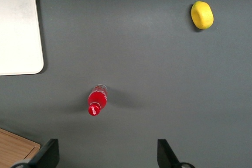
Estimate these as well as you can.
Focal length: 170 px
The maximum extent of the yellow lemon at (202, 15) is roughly 8.7 cm.
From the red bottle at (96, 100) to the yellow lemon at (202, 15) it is 39.0 cm.
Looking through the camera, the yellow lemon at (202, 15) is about 48.7 cm away.
